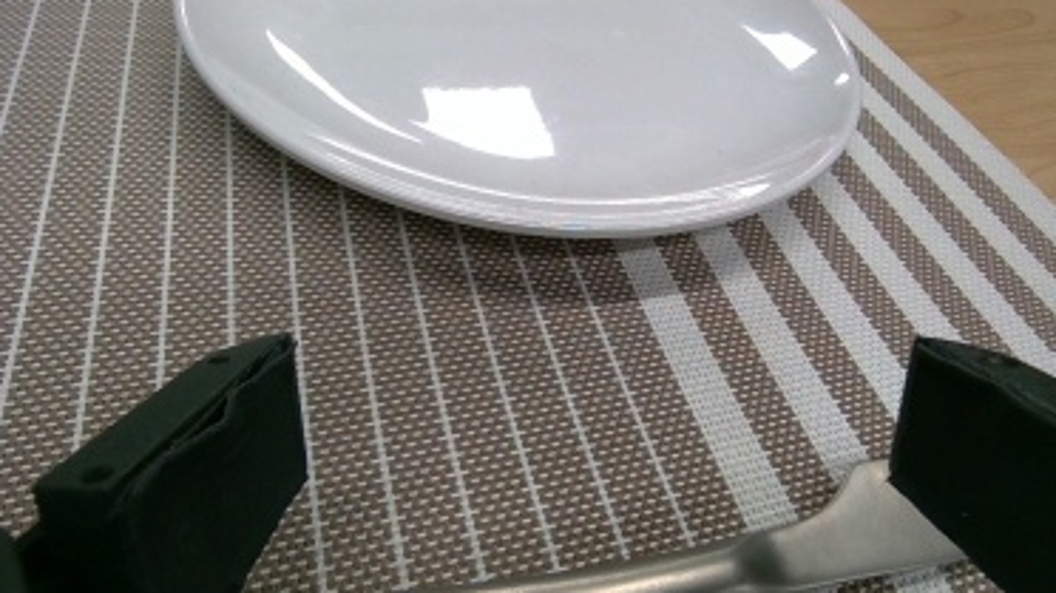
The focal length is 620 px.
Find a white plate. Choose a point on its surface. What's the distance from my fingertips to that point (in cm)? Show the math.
Where the fingertips would meet: pixel (593, 363), depth ≈ 11.4 cm
White plate: pixel (552, 109), depth ≈ 18.1 cm
Forward = object depth - fingertip depth = 18.1 - 11.4 = 6.7 cm
Right of the fingertips ≈ -0.6 cm
Down from the fingertips ≈ -7.0 cm
Total distance = √(forward² + right² + down²) = √(6.7² + (-0.6)² + (-7.0)²) = 9.7 cm
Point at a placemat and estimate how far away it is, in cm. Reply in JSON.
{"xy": [589, 401], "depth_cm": 12.8}
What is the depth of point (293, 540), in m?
0.104
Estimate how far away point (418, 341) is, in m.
0.131
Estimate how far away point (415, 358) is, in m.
0.128
